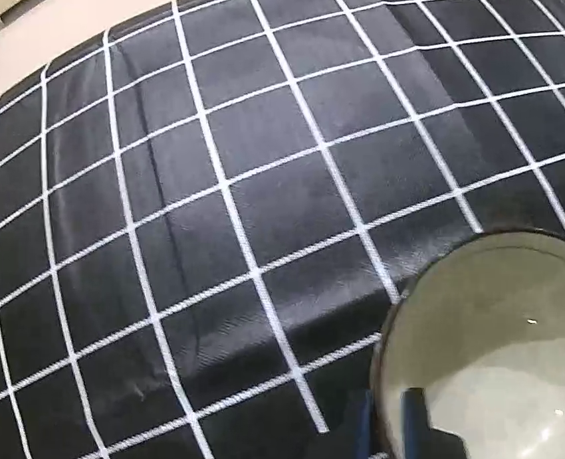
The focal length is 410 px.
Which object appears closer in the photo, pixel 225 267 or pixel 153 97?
pixel 225 267

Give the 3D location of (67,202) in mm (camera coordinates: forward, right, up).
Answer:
(212, -125, 19)

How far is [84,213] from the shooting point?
20.8 cm

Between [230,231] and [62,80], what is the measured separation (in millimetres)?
186

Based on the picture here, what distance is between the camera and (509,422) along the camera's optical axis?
0.13 m

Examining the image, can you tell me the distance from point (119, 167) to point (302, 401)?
15.6cm

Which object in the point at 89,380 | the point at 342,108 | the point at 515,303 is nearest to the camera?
the point at 515,303

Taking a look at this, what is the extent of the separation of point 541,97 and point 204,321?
231 millimetres

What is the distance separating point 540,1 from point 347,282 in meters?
0.28

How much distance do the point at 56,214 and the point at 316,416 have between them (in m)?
0.18

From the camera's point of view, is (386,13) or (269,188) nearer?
(269,188)

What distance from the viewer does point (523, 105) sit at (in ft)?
0.68

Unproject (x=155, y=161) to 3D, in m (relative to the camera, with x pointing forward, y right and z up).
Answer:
(0.213, -0.070, 0.038)

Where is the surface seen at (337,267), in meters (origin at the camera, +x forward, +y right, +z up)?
(0.183, 0.025, -0.017)

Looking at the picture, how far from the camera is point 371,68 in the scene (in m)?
0.22

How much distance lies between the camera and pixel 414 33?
0.757 feet

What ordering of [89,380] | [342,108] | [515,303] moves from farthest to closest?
[342,108]
[89,380]
[515,303]

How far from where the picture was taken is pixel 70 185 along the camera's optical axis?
0.22 meters

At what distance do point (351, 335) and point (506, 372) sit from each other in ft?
0.23

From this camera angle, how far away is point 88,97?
0.782 feet

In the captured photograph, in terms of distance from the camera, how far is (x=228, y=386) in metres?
0.17

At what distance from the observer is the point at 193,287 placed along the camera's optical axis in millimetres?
187
